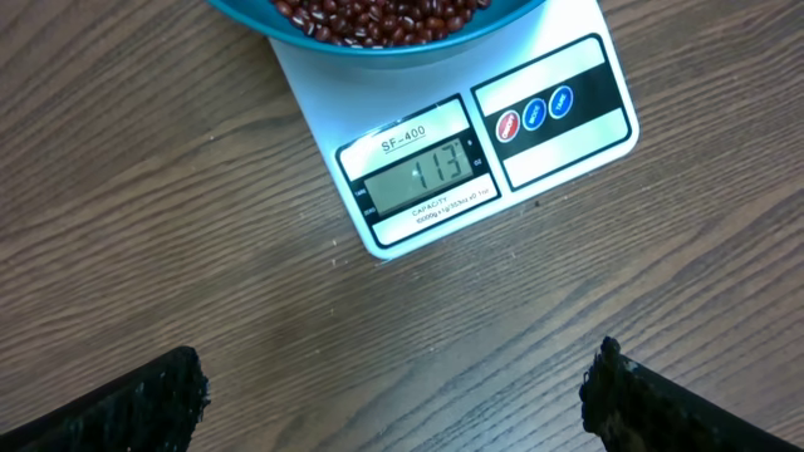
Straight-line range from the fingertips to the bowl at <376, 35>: 0.136 meters.
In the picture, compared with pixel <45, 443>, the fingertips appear higher.
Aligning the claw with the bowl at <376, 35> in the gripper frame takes 0.011 meters to the left and 0.069 meters up.
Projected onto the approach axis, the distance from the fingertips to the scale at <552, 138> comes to 0.133 meters.
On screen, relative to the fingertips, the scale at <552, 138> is higher.
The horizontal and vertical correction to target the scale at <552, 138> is 0.075 meters to the right and 0.022 meters up.
